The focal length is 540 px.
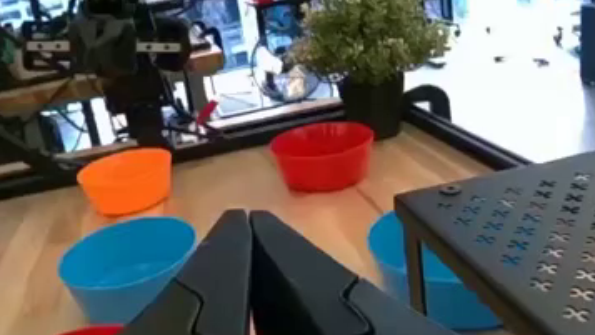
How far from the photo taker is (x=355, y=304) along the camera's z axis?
0.070 m

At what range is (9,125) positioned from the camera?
163.9 cm

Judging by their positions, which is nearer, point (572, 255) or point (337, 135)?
point (572, 255)

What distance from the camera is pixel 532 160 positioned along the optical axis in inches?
23.02

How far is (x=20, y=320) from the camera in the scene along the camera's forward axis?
0.434 meters

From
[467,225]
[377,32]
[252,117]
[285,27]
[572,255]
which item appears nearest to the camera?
[572,255]

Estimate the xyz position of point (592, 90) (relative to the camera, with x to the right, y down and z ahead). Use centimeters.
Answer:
(173.0, -46.3, 352.5)

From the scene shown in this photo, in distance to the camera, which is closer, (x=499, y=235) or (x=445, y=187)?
(x=499, y=235)

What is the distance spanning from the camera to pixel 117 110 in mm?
735

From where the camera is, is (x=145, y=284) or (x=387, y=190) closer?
(x=145, y=284)

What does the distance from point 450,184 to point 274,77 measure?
12.806ft

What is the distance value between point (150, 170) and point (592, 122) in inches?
116.68

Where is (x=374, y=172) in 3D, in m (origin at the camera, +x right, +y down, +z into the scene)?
(0.084, 0.005, 0.644)

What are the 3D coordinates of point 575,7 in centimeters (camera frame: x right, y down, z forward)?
(205.1, -120.4, 438.3)

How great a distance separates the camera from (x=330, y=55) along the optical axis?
0.657m

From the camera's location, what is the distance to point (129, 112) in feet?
2.425

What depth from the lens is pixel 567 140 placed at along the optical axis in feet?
9.360

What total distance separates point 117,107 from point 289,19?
3.662 metres

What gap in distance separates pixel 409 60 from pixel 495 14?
4.360 metres

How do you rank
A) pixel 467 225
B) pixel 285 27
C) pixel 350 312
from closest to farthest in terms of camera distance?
pixel 350 312, pixel 467 225, pixel 285 27

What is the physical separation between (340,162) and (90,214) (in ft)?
1.000

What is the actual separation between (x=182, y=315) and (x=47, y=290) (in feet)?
1.565

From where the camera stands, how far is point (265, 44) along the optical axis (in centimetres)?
424.7
